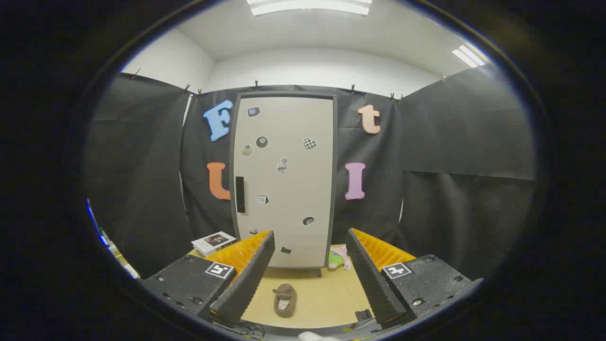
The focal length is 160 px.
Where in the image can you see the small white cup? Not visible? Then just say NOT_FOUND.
NOT_FOUND
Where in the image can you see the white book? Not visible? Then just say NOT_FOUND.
<214, 242>
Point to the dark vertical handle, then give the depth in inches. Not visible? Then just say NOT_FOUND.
<240, 194>, 20.7 in
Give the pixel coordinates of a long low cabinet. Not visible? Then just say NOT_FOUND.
NOT_FOUND
